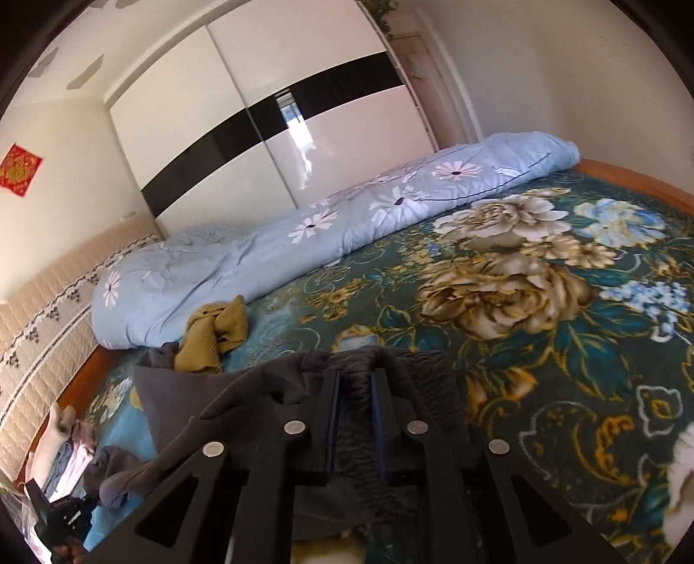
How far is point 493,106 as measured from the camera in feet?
6.506

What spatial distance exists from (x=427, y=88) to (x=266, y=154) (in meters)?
2.512

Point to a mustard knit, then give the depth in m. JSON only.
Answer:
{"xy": [213, 330], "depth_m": 0.491}

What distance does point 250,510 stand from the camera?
44 mm

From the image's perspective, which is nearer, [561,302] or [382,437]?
[382,437]

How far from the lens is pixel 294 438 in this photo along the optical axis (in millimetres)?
71

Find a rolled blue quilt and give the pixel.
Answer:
[269, 243]

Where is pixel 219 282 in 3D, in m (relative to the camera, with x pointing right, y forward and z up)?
(-0.412, 0.757, 0.073)

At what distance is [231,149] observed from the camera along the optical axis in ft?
4.721

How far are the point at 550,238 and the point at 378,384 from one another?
39.5 cm

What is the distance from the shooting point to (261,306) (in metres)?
0.586

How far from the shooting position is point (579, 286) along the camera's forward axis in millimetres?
227

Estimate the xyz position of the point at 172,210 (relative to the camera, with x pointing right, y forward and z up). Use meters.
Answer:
(-1.357, 1.586, 0.718)

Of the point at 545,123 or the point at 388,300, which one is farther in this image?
the point at 545,123

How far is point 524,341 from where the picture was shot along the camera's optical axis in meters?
0.217

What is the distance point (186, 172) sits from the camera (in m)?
1.467

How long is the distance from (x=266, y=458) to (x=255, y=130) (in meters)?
1.893

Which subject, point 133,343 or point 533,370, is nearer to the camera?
point 533,370

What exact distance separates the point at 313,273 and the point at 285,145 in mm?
1353
